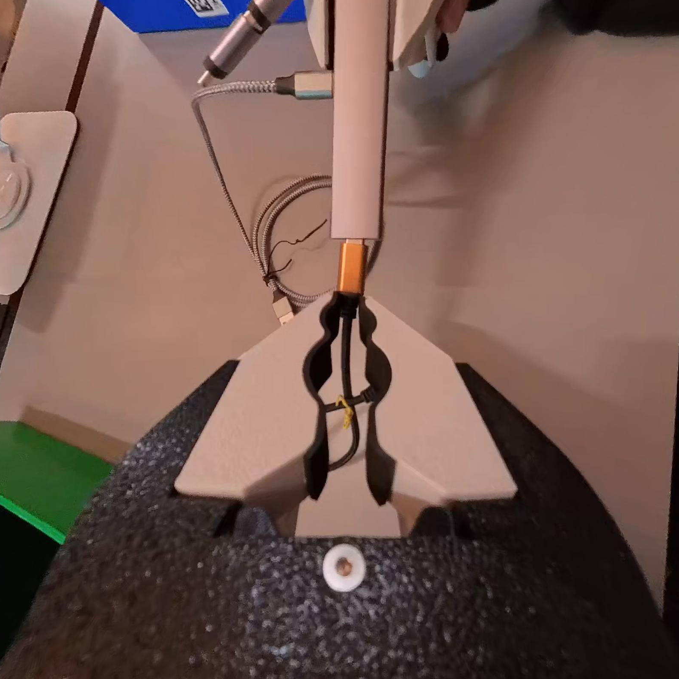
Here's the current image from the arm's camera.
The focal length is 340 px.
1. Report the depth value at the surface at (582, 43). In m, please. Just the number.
0.224
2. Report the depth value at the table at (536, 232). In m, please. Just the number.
0.218
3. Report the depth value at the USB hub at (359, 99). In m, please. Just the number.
0.129
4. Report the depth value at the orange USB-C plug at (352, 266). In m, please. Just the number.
0.141
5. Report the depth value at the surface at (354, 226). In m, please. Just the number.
0.138
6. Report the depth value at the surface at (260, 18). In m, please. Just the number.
0.132
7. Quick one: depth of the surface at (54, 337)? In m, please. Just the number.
0.362
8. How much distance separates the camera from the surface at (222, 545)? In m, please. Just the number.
0.054
